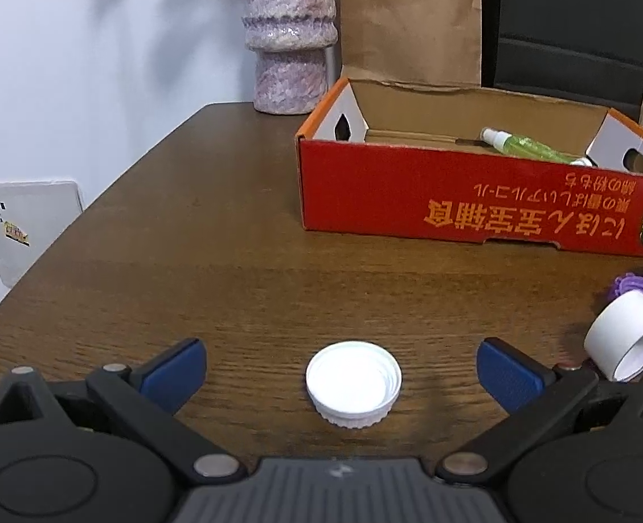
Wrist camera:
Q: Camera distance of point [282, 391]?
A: 0.194 meters.
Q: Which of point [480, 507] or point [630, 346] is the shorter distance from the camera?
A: That's point [480, 507].
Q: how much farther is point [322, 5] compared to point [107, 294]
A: 0.233 meters behind.
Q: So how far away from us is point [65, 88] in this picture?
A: Maybe 0.677 meters.
